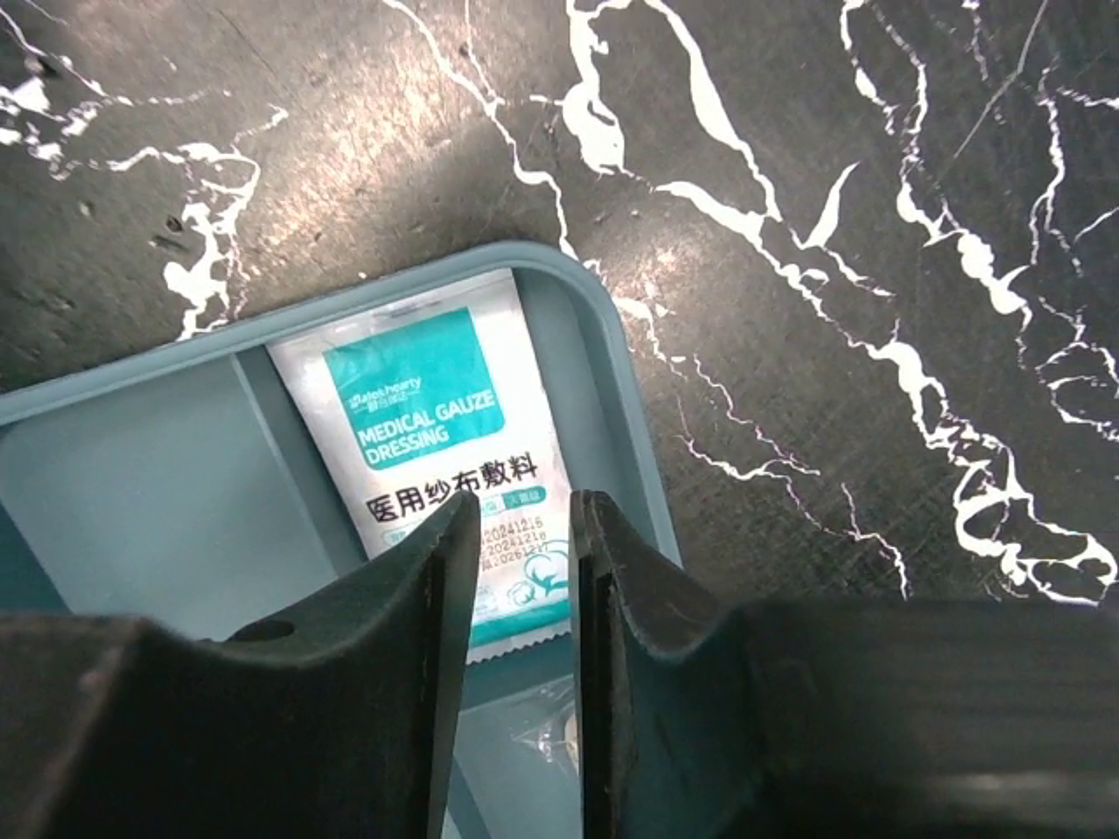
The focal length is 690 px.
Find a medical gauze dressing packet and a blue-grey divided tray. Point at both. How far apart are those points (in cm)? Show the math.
Medical gauze dressing packet: at (417, 392), depth ≈ 16.6 cm
Blue-grey divided tray: at (168, 493), depth ≈ 16.9 cm
Difference across the image ≈ 6.7 cm
Depth difference = 16.9 − 16.6 = 0.3 cm
Total distance = √(difference across the image² + depth difference²) = √(6.7² + 0.3²) = 6.7 cm
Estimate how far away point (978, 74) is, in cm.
17.1
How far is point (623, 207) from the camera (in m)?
0.167
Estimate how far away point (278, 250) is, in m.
0.157
